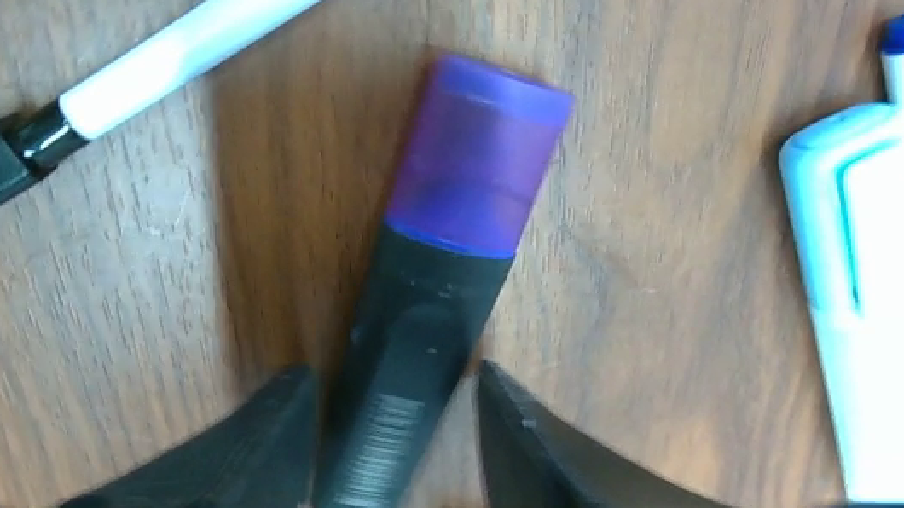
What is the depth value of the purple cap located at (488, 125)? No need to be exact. 12 centimeters
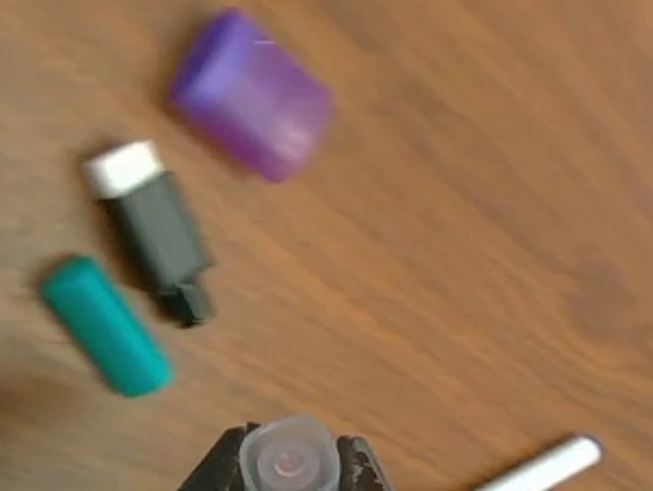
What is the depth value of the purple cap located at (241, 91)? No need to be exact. 18 centimeters
